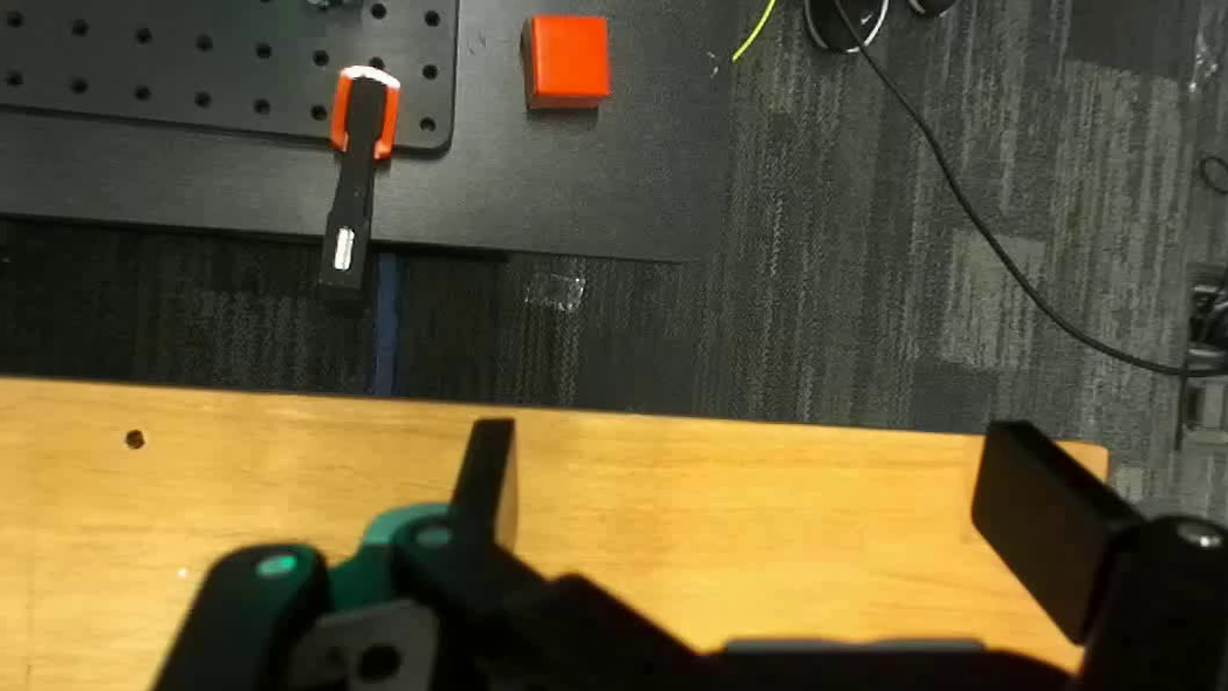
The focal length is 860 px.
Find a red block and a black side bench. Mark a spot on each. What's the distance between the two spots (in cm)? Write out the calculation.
Red block: at (567, 61), depth: about 42.7 cm
Black side bench: at (199, 175), depth: about 41.0 cm
Offset in the image plane: about 18.5 cm
Depth offset = 42.7 - 41.0 = 1.7 cm
Total distance = sqrt(offset in the image plane^2 + depth offset^2) = sqrt(18.5^2 + 1.7^2) = 18.6 cm
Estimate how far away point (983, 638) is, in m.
0.53
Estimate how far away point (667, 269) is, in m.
1.29
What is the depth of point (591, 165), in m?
0.45
